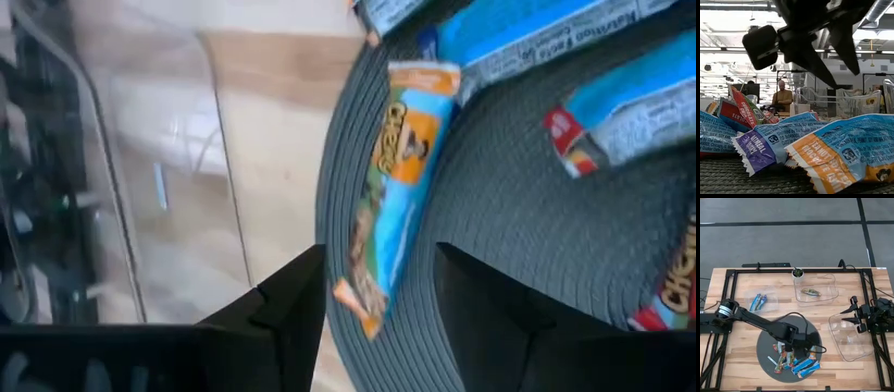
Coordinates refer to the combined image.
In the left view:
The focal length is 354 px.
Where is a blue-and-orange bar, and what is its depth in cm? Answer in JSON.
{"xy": [394, 196], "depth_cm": 15.6}
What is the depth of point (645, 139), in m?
0.109
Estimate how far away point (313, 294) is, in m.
0.083
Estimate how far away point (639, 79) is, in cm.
11.0
